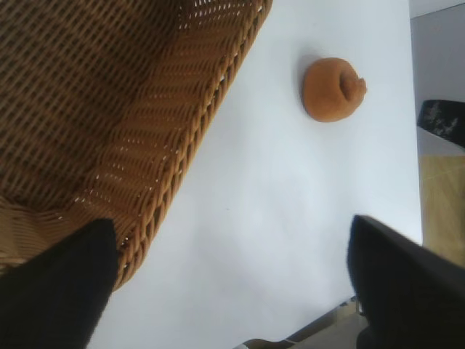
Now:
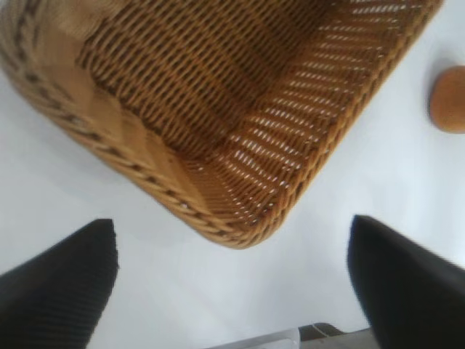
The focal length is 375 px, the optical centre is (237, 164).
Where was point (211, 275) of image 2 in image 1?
[106, 326]
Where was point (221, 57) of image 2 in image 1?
[60, 93]
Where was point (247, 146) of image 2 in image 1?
[107, 181]
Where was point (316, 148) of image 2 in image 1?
[168, 168]
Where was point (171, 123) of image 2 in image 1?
[11, 176]
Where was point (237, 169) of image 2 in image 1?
[100, 207]
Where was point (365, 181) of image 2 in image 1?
[259, 186]
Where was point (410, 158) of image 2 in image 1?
[300, 154]
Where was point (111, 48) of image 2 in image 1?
out of view
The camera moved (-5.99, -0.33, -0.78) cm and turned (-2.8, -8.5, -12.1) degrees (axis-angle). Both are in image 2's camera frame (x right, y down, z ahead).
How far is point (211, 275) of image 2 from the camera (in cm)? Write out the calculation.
Match in image 1: (106, 326)
Lens distortion: small
Without the rotation = (106, 326) rotated by (2.8, 8.5, 12.1) degrees = (140, 275)
Shift in x = 140 - 211 = -71 px
Pixels from centre = 140 - 237 = -97 px
Depth = (focal length * move right - pixels from centre * move ahead) / shift = (375 * (-5.99) - (-97) * (-0.78)) / (-71) = (-2246.25 - 75.66) / (-71) = -2321.91 / (-71) = 32.7 cm
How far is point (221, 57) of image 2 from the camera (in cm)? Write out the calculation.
Match in image 1: (60, 93)
Lens distortion: small
Without the rotation = (60, 93) rotated by (2.8, 8.5, 12.1) degrees = (141, 50)
Shift in x = 141 - 221 = -80 px
Pixels from centre = 141 - 237 = -96 px
Depth = (focal length * move right - pixels from centre * move ahead) / shift = (375 * (-5.99) - (-96) * (-0.78)) / (-80) = (-2246.25 - 74.88) / (-80) = -2321.13 / (-80) = 29.0 cm
